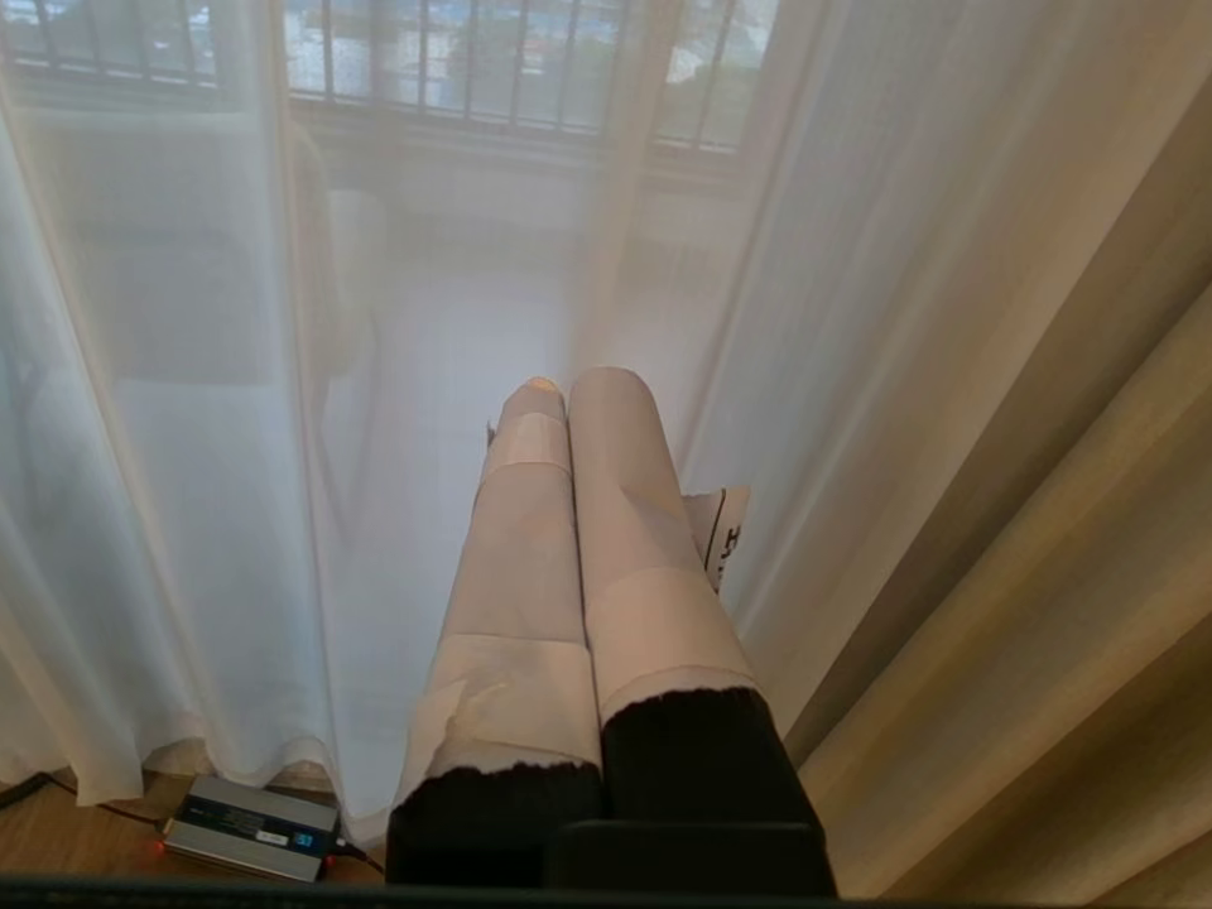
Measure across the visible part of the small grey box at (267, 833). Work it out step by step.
Physical span ≈ 22.6 cm
Opposite edges: (175, 811), (333, 850)
Span in pixels = √((333 - 175)² + (850 - 811)²) = 163 px
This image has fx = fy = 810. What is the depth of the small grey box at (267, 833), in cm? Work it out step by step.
Distance from the camera = focal length · physical span / span in pixels = 810 · 22.6 / 163 = 112.3 cm
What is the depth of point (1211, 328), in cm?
42.9
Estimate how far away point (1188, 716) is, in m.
0.534
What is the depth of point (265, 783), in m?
1.168
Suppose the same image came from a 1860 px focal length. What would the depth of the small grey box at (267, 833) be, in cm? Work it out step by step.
Distance from the camera = focal length · physical span / span in pixels = 1860 · 22.6 / 163 = 257.9 cm
